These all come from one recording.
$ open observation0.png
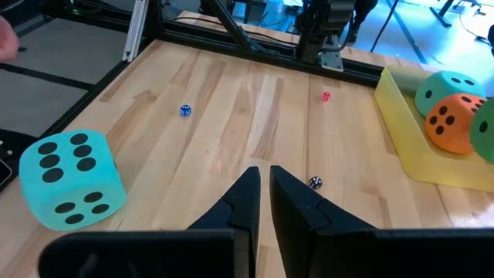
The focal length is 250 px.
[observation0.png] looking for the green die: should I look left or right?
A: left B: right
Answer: B: right
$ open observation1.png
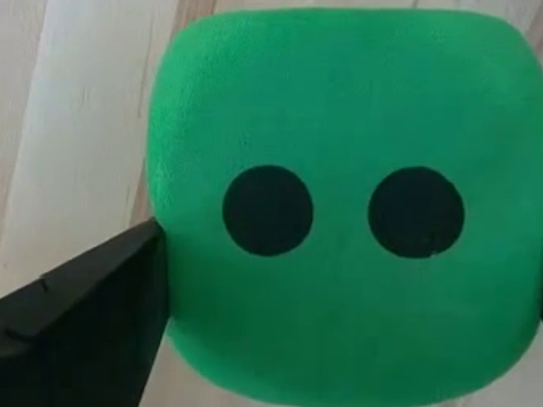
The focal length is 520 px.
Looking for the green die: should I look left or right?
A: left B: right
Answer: B: right
